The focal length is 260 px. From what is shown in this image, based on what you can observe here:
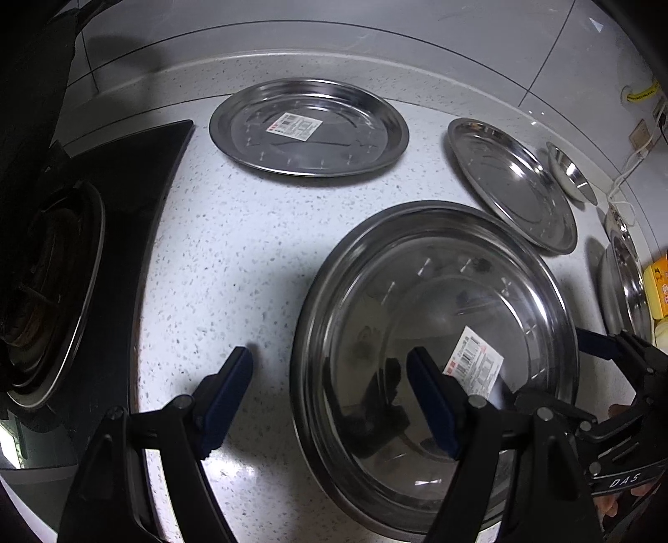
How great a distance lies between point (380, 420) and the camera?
111mm

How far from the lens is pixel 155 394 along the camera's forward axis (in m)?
0.107

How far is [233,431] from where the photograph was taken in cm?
10.7

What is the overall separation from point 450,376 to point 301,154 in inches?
7.26

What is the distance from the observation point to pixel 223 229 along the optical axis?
152mm

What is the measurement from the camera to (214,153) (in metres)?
0.179

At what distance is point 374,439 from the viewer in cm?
10.7

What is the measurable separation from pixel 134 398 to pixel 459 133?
0.359 meters

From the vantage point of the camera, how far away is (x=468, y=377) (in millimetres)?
129

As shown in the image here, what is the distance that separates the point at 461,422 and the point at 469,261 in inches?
4.73

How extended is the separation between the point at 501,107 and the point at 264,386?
1.399 feet

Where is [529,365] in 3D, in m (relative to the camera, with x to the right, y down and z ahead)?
(0.143, 0.060, 0.136)

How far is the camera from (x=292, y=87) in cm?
21.6

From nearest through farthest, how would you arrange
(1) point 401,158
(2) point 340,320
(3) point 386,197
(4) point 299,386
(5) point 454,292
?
(4) point 299,386 < (2) point 340,320 < (5) point 454,292 < (3) point 386,197 < (1) point 401,158

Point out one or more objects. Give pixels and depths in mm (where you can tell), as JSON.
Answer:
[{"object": "small labelled plate", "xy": [309, 125], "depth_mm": 205}, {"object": "gas stove", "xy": [54, 267]}, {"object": "flat medium plate", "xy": [513, 183], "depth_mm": 223}, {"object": "small bowl", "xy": [570, 173]}, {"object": "yellow package", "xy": [658, 288]}, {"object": "large deep steel plate", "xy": [417, 292], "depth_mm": 144}]

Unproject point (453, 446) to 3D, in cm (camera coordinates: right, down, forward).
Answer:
(3.9, 5.2, 6.2)

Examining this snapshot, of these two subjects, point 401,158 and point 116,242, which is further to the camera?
point 401,158

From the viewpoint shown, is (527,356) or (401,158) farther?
(401,158)
